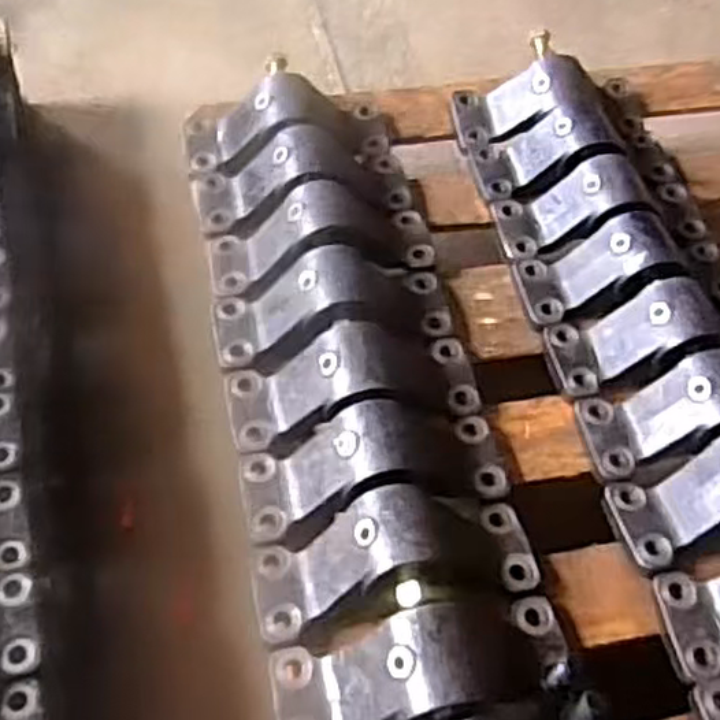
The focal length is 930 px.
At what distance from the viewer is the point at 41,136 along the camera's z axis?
3.812 ft

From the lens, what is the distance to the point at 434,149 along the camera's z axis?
1.201m

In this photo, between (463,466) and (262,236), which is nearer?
(463,466)

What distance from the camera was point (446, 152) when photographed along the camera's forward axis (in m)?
1.197

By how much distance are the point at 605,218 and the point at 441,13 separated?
611 millimetres

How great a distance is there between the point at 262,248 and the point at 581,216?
1.069ft

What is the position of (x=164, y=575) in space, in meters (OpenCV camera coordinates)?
(-0.183, 0.200, 0.893)

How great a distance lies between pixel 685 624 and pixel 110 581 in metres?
0.502

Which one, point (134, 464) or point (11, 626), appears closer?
point (11, 626)

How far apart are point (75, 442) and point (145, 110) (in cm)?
50.8

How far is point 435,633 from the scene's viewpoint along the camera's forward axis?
2.226 ft

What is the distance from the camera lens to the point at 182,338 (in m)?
1.022

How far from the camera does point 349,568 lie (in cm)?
72.5

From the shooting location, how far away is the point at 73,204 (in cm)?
111.1

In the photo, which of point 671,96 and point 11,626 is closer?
point 11,626

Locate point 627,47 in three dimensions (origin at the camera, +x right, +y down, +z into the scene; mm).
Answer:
(401, -468, 1357)

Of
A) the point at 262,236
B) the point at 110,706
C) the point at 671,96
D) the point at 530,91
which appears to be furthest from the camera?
the point at 671,96

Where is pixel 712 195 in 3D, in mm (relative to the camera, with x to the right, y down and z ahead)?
(409, -192, 1066)

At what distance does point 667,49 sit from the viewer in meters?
1.361

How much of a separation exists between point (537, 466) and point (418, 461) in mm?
115

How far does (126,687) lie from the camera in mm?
834

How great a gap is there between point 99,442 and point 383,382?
329 millimetres

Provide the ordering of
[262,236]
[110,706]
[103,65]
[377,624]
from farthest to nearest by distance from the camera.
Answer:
[103,65]
[262,236]
[110,706]
[377,624]
